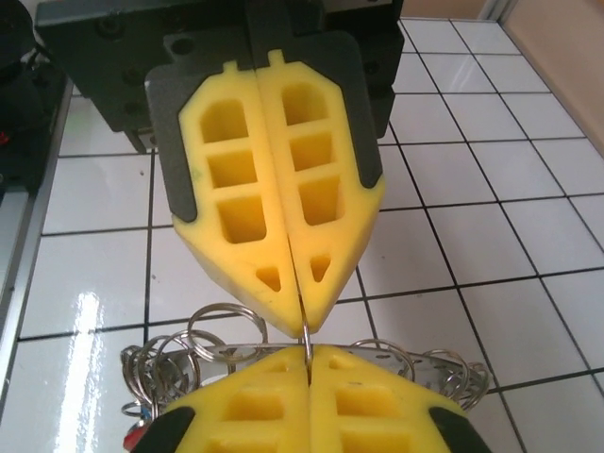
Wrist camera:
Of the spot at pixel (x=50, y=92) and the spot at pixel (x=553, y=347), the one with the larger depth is the spot at pixel (x=50, y=92).
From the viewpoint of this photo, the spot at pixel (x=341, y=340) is 335 mm away.
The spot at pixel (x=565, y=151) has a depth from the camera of 518 mm.
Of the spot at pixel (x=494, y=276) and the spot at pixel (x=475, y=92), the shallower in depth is the spot at pixel (x=494, y=276).
